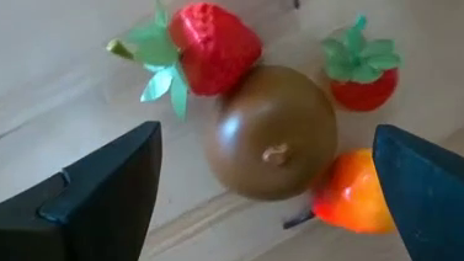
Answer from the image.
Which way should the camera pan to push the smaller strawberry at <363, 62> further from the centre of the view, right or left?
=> left
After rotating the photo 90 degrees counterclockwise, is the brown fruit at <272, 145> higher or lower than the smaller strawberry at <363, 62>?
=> lower
